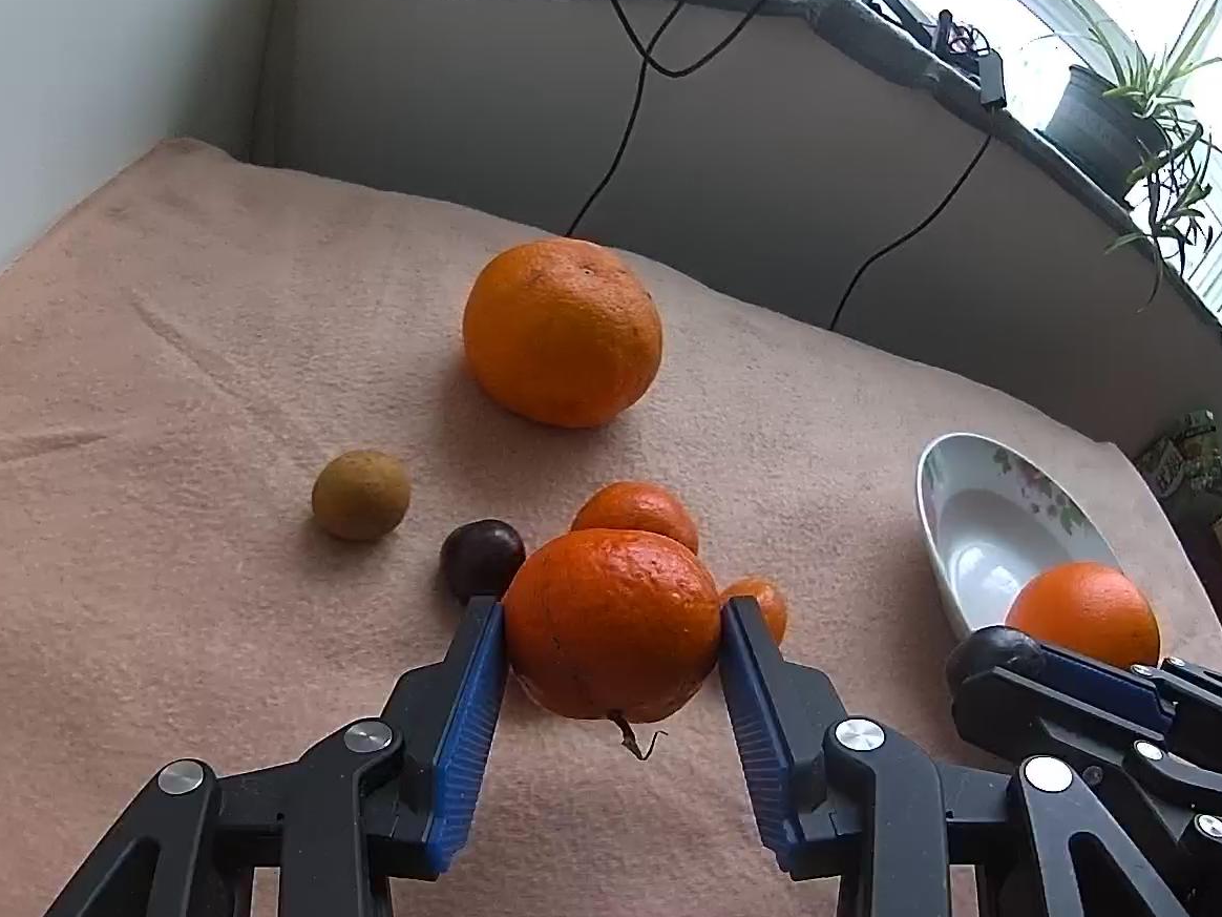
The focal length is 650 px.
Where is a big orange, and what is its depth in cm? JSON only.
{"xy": [560, 325], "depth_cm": 20.1}
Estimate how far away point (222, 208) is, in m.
0.242
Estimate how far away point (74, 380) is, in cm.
15.6
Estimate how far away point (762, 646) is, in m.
0.100
